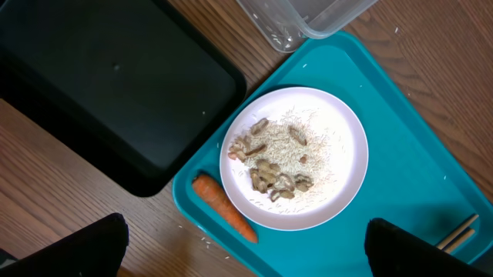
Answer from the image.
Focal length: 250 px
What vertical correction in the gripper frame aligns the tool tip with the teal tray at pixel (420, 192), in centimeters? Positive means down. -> 15.3
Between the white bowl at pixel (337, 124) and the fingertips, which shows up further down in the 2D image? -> the fingertips
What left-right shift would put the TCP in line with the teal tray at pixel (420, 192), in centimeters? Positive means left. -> -24.7
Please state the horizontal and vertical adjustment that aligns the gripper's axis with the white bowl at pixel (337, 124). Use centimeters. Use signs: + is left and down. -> (-11.5, 5.1)
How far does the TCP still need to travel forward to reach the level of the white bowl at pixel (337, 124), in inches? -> 8.8
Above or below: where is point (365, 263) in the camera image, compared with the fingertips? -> below
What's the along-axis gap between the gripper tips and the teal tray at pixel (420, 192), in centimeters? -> 21.4
